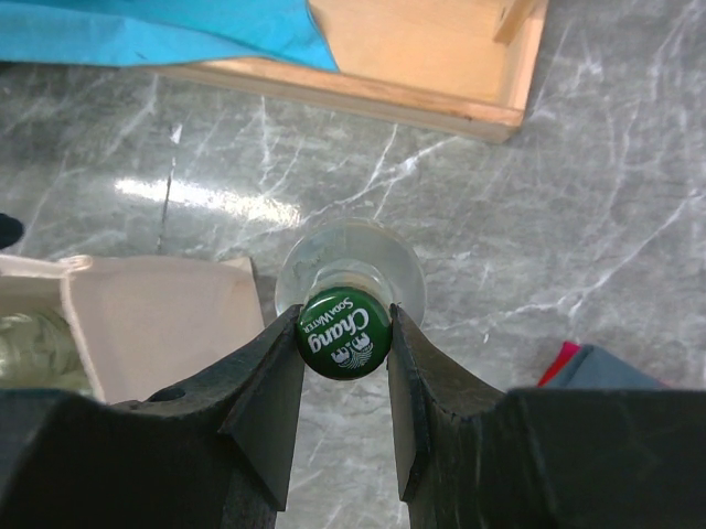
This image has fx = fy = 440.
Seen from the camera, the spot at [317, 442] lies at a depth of 7 cm.
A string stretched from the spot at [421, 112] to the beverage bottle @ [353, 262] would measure 27 cm.
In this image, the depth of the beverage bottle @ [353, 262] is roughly 16 cm.
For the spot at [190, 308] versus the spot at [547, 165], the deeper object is the spot at [547, 165].
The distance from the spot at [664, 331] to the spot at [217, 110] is 49 cm.
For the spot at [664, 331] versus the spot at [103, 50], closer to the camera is the spot at [103, 50].
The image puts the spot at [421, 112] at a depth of 38 cm.
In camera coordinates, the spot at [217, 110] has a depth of 43 cm.
